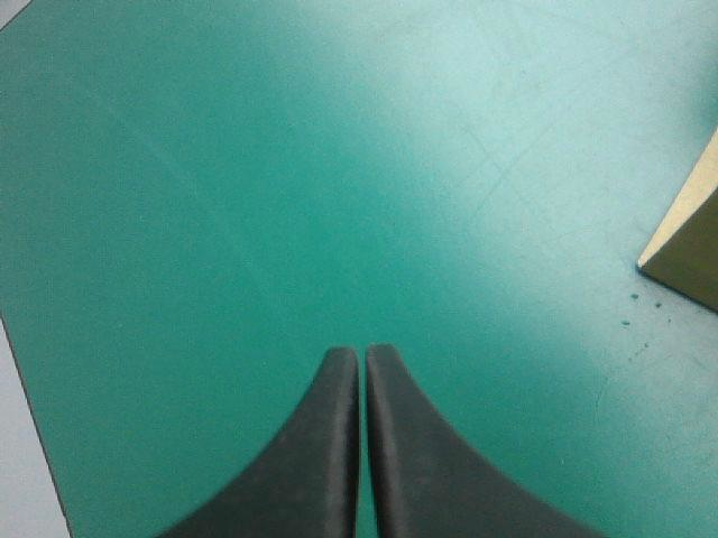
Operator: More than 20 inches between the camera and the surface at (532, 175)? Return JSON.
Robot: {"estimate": false}
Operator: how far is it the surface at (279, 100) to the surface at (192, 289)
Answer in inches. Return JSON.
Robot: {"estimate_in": 5.4}
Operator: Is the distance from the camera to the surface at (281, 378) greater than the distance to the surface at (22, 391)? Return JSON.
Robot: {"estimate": false}
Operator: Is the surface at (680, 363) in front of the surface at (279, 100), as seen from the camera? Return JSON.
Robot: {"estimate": true}
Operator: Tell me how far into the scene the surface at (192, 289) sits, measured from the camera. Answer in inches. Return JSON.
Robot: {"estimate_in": 14.2}
